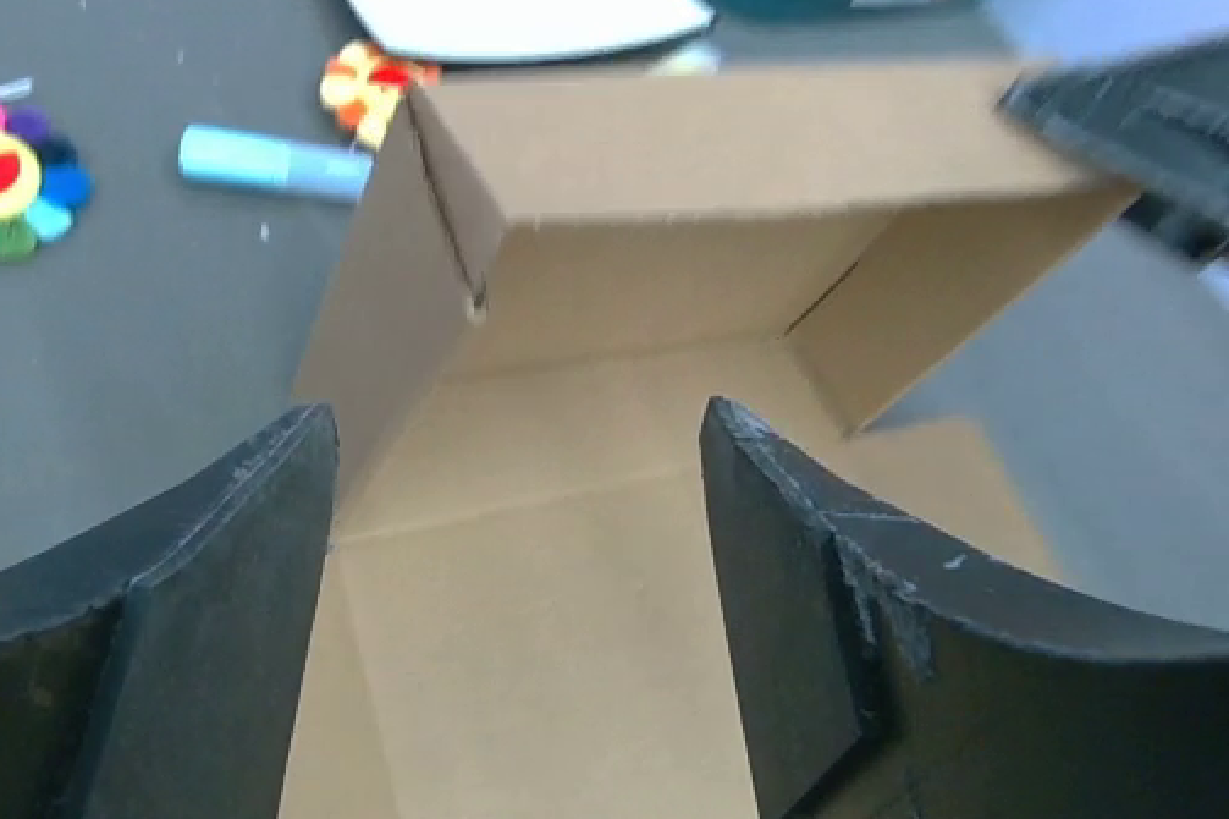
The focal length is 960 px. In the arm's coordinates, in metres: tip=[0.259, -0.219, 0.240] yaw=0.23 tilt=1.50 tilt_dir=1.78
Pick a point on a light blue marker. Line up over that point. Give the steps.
Light blue marker: pixel (272, 160)
Spot straight below the gripper: (306, 725)
Gap right in the picture ≈ -0.049 m
Gap up in the picture ≈ 0.224 m
Picture right, in the arm's axes = (cos(yaw), sin(yaw)) = (cos(0.23), sin(0.23)) = (0.974, 0.228)
Picture up, in the arm's axes = (-sin(yaw), cos(yaw)) = (-0.228, 0.974)
Move = gap right × picture right + gap up × picture up = -0.049 × (0.974, 0.228) + 0.224 × (-0.228, 0.974) = (-0.099, 0.207) m
Goal = tip + move = (0.259, -0.219) + (-0.099, 0.207) = (0.160, -0.012) m
Length of the move = √((-0.099)² + 0.207²) = 0.229 m
Lined up before moving (within 0.02 m)? 0.229 ≥ 0.02, so no
